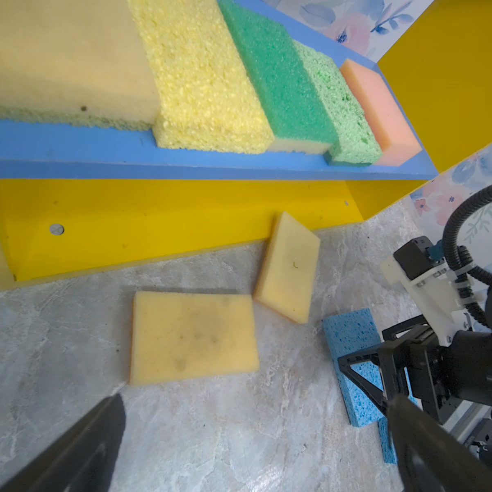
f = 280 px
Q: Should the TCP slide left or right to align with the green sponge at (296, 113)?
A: Right
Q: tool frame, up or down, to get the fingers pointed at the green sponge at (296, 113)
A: Up
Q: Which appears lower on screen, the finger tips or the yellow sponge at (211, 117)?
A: The finger tips
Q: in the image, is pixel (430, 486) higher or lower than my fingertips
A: Lower
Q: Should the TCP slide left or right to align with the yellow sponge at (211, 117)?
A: Left
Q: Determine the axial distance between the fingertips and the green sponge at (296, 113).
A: 160mm
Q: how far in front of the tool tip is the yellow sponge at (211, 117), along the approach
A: 110mm
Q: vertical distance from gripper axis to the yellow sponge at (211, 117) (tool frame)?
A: 82mm up
